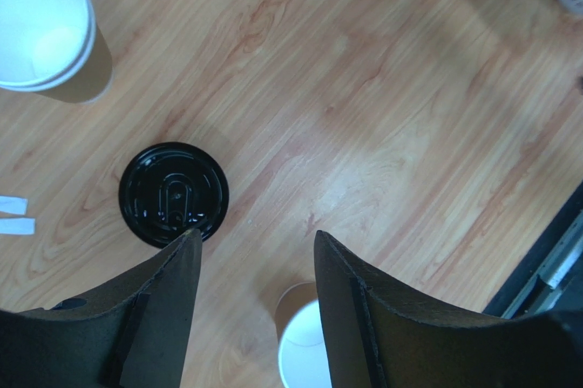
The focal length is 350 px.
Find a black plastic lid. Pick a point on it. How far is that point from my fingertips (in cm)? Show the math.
Where the fingertips would meet: pixel (257, 241), depth ≈ 14.9 cm
Black plastic lid: pixel (174, 184), depth ≈ 30.6 cm
Forward = object depth − fingertip depth = 30.6 − 14.9 = 15.7 cm
Right of the fingertips ≈ -7.3 cm
Down from the fingertips ≈ -3.1 cm
Straight-line distance = √(forward² + right² + down²) = √(15.7² + (-7.3)² + (-3.1)²) = 17.6 cm
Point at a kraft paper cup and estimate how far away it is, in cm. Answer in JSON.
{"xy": [27, 44], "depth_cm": 21.2}
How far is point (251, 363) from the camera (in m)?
0.338
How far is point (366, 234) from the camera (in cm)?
34.9
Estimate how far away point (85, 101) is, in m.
0.306
